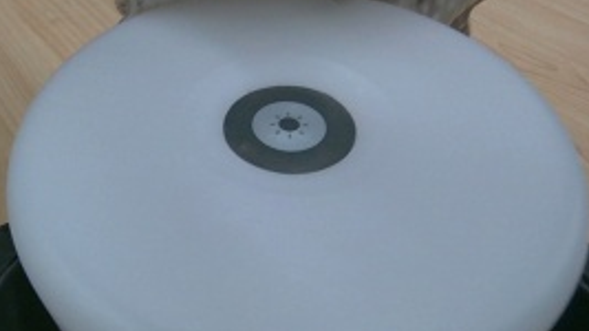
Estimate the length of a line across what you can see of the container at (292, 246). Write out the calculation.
True size ≈ 7.7 cm
Opposite edges: (12, 232), (587, 232)
Apparent size = 587 - 12 = 575 px
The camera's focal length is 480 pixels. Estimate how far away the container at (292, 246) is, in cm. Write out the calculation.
Depth = focal length · true size / apparent size = 480 · 7.7 / 575 = 6.4 cm
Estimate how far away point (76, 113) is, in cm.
7.3
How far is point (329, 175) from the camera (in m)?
0.07
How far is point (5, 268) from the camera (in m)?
0.07
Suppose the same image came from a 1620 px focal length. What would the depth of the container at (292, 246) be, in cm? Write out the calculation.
Depth = focal length · true size / apparent size = 1620 · 7.7 / 575 = 21.7 cm
